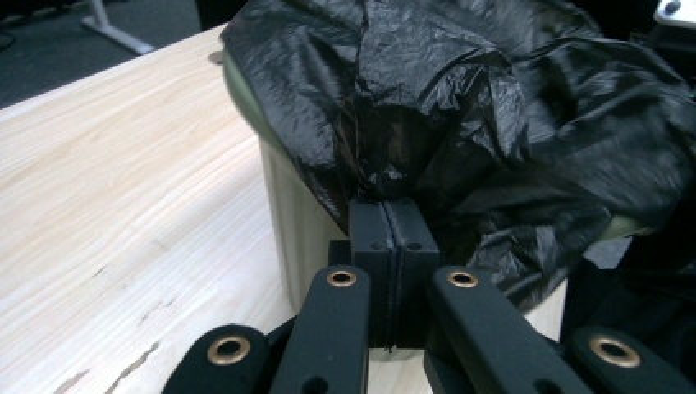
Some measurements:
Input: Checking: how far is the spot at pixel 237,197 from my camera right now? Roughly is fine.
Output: Somewhere near 35 cm.
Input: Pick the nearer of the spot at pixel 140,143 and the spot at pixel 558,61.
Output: It looks like the spot at pixel 558,61 is nearer.
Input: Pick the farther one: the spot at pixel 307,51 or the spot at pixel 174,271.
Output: The spot at pixel 174,271 is farther.
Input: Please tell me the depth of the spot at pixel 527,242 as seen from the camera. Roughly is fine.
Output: 10 cm.
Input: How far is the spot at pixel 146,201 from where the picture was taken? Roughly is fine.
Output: 34 cm or so.
